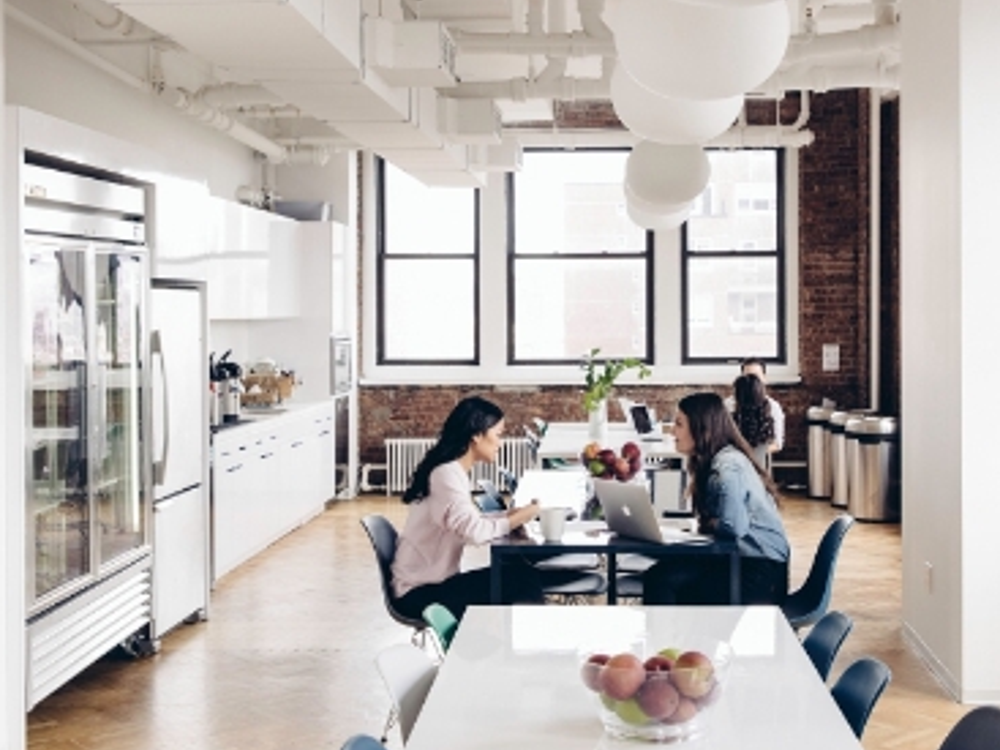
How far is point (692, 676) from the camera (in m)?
2.508
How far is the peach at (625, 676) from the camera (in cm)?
251.0
